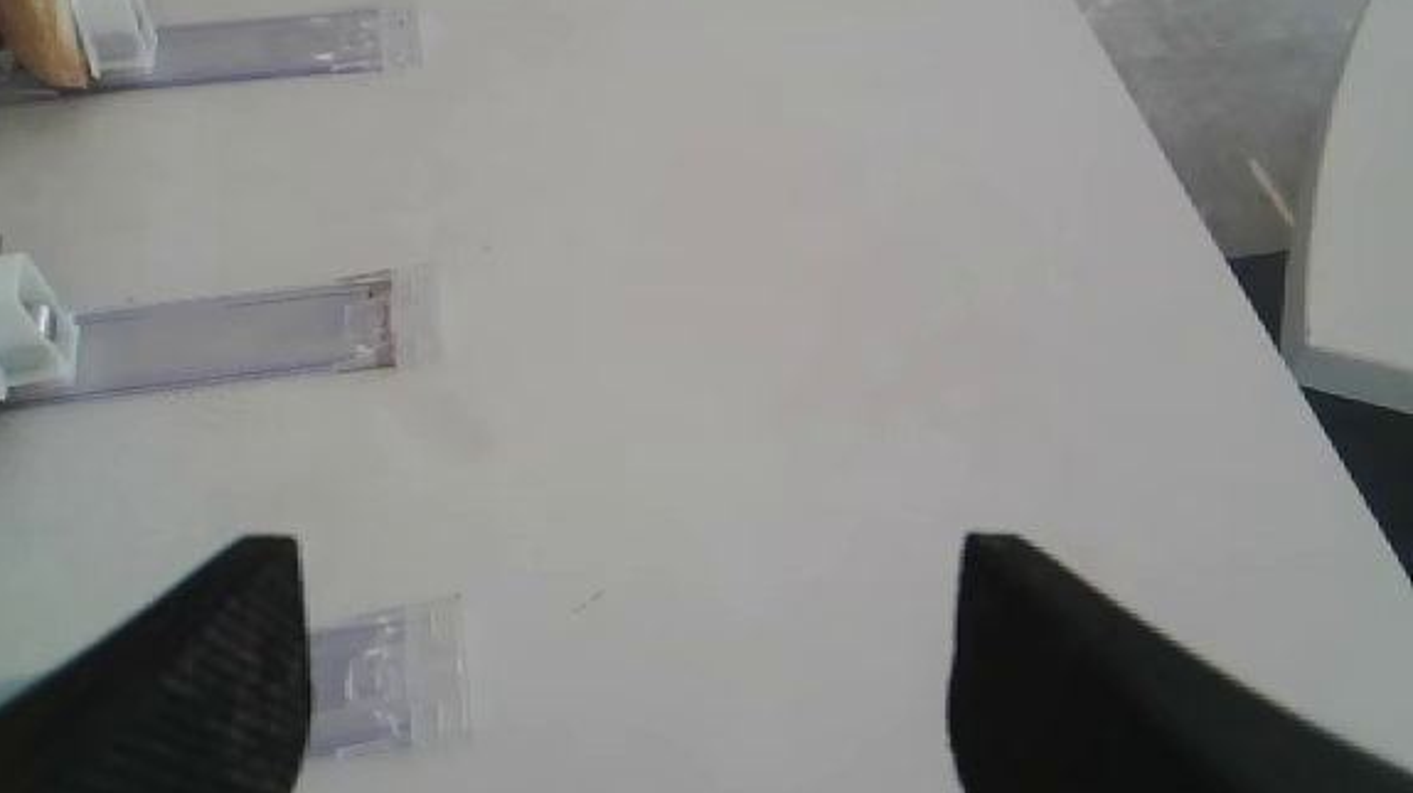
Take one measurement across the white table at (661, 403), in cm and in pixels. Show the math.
Actual span ~ 33.2 cm
Endpoints: (102, 403), (1303, 403)
Span in pixels = 1303 - 102 = 1201 px
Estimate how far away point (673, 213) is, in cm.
37.3
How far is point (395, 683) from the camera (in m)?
0.28
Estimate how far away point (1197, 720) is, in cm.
8.3
